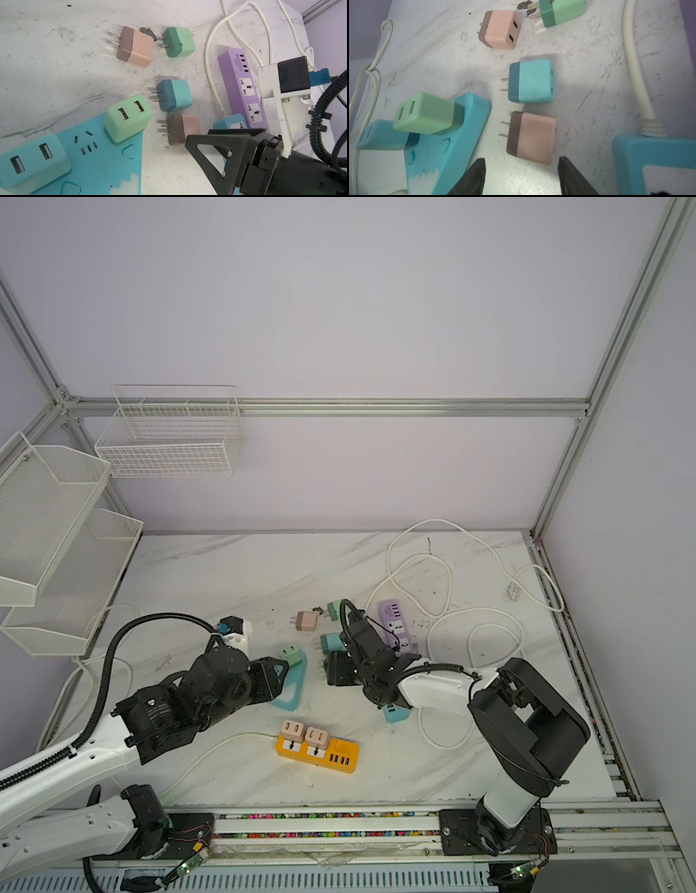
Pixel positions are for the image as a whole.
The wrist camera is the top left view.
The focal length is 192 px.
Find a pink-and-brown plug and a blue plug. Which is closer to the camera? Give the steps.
Pink-and-brown plug: at (183, 129), depth ≈ 27.7 cm
Blue plug: at (30, 162), depth ≈ 13.9 cm
Comparison: 13.9 < 27.7
Closer to the camera: blue plug
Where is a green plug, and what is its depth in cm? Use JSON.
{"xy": [127, 118], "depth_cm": 18.3}
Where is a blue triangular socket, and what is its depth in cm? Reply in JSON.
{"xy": [97, 174], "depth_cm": 19.4}
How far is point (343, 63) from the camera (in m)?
0.628
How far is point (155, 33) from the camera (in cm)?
32.9
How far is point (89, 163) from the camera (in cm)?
19.4
